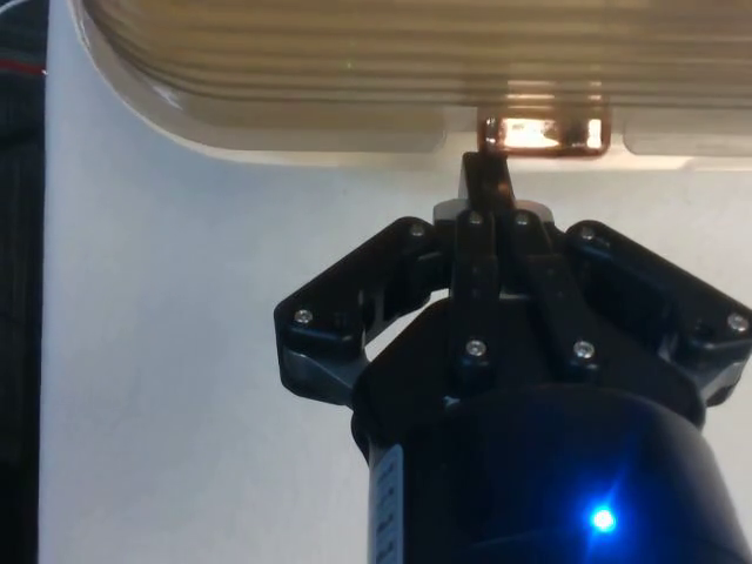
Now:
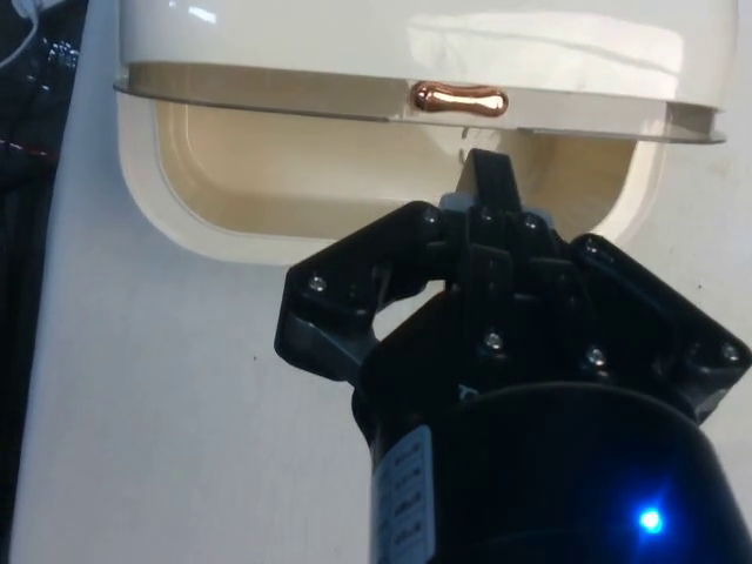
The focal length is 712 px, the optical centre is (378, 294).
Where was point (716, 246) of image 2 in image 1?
out of view
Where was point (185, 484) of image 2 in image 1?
[234, 470]
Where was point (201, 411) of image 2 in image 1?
[248, 381]
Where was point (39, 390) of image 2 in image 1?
[50, 355]
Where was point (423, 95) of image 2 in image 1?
out of view
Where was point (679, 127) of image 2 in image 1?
out of view
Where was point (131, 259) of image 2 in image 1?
[145, 184]
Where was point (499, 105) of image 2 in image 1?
out of view
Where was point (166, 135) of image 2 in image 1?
out of view
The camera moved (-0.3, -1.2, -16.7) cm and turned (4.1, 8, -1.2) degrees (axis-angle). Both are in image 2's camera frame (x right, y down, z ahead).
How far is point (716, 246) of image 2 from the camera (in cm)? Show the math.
Same point in image 1: out of view, so can't triangulate
Estimated depth ≈ 65.6 cm
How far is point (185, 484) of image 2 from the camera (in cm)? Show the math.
Same point in image 1: (234, 470)
Lens distortion: small
Without the rotation = (234, 470) rotated by (-4.1, -8, 1.2) degrees = (118, 529)
Disparity in x = 118 - 185 = -67 px
Pixels from centre = 118 - 378 = -260 px
Depth = (focal length × move right - pixels from centre × move ahead) / disparity = (712 × (-0.3) - (-260) × (-16.7)) / (-67) = (-213.6 - 4342) / (-67) = -4555.6 / (-67) = 68.0 cm
